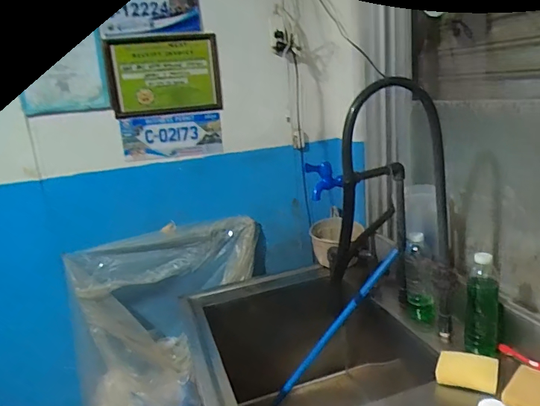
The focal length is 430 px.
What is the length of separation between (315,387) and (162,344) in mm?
528

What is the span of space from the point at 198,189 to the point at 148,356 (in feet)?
1.887

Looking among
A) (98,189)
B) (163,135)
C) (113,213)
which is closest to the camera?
(98,189)

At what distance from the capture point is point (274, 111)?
141.5 cm

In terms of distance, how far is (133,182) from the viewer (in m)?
1.215

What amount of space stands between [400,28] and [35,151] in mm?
1126

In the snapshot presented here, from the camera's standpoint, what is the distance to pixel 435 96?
4.581 ft

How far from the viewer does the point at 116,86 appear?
1.278 meters

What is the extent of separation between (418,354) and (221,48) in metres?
1.086

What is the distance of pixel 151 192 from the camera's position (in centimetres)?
129.2

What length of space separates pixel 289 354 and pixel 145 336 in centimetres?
47.1

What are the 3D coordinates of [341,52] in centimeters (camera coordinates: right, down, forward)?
(23.2, -48.9, 140.3)

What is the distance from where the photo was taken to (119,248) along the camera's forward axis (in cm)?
135.4

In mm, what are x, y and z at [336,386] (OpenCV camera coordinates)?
(201, 552, 1301)

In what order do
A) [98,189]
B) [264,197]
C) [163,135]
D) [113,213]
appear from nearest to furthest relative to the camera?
[98,189] < [113,213] < [163,135] < [264,197]

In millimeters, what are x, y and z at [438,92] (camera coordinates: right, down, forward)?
(546, -356, 1395)

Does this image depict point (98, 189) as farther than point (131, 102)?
No

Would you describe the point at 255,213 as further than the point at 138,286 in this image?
Yes

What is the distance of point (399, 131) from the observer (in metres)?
1.347

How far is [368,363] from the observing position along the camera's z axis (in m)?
1.327

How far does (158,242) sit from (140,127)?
0.373 metres

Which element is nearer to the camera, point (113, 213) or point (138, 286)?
point (113, 213)

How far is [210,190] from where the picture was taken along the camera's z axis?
143.3 cm
